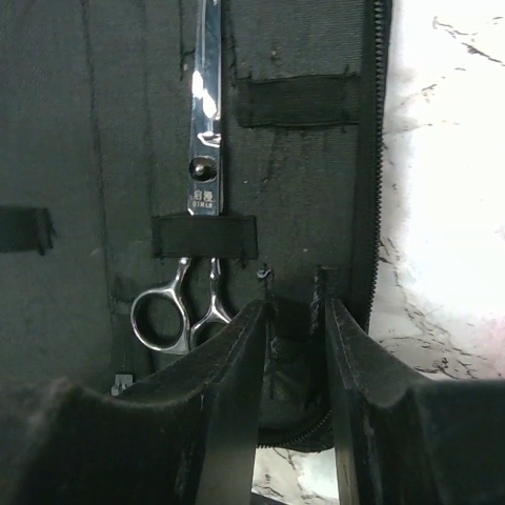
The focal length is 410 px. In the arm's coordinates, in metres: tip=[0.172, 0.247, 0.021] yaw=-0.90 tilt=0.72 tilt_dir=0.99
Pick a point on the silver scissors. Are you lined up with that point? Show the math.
Silver scissors: at (204, 168)
Going straight down, the gripper lands at: (297, 306)
Offset right in the image ~ -0.031 m
Offset up in the image ~ 0.050 m
Image right, in the arm's axes = (cos(yaw), sin(yaw)) = (cos(-0.90), sin(-0.90)) = (0.622, -0.783)
Image up, in the arm's axes = (-sin(yaw), cos(yaw)) = (0.783, 0.622)
Move = offset right * image right + offset up * image up = -0.031 * (0.622, -0.783) + 0.050 * (0.783, 0.622) = (0.020, 0.055) m
Target = tip + move = (0.172, 0.247) + (0.020, 0.055) = (0.192, 0.302) m
Length of the move = sqrt(0.020**2 + 0.055**2) = 0.059 m
Lined up (within 0.02 m)? 0.059 >= 0.02, so no
